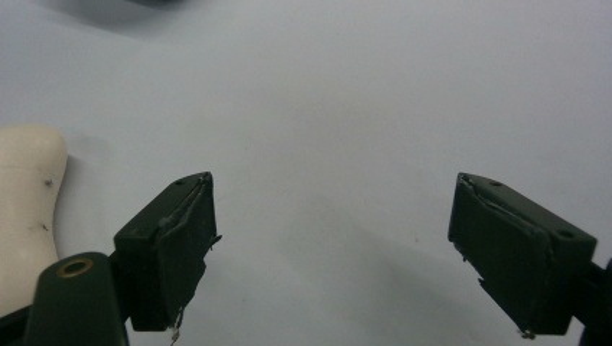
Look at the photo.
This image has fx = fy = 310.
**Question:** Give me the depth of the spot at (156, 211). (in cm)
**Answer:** Roughly 7.2 cm.

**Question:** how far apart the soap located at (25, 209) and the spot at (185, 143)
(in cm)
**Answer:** Roughly 6.9 cm.

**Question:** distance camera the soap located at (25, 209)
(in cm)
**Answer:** Roughly 12.0 cm.

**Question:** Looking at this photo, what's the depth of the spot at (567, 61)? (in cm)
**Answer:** Roughly 18.3 cm.

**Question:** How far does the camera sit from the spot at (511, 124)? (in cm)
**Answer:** Roughly 16.1 cm.

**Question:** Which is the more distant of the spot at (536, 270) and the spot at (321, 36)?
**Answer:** The spot at (321, 36).

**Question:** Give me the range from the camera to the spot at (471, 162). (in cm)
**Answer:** Roughly 15.1 cm.

